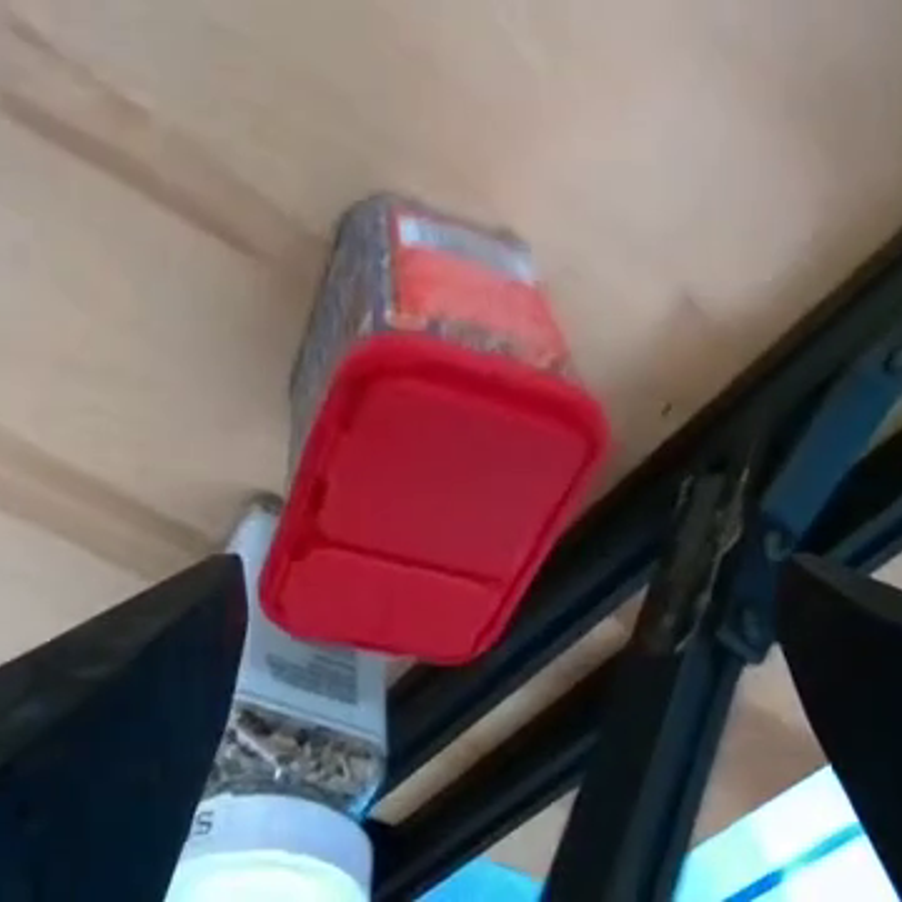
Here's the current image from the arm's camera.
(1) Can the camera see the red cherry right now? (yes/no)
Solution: no
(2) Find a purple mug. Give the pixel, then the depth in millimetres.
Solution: purple mug not found
